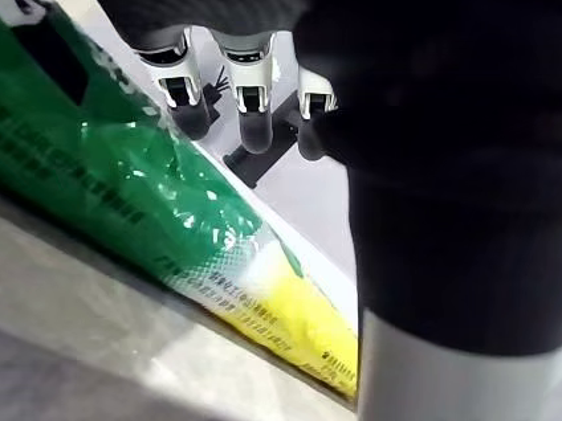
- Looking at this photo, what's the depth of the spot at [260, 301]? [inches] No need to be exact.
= 5
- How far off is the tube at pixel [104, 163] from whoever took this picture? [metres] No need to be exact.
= 0.09
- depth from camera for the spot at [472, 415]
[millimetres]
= 65
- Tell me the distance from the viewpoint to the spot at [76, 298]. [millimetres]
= 85
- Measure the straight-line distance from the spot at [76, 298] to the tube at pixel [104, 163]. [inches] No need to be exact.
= 1
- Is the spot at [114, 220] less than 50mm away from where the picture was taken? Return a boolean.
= False
